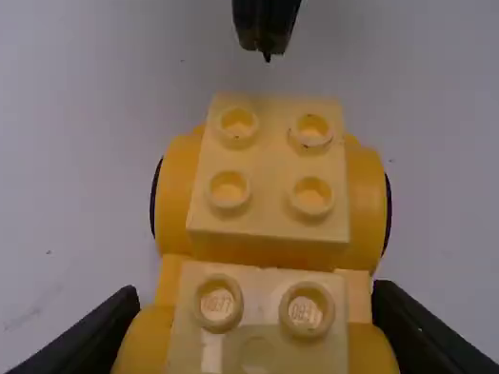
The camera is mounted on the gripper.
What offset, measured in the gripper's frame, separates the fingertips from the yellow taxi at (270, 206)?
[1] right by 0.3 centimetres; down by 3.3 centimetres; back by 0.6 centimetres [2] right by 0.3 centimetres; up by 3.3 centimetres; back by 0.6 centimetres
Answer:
[2] right by 0.3 centimetres; up by 3.3 centimetres; back by 0.6 centimetres
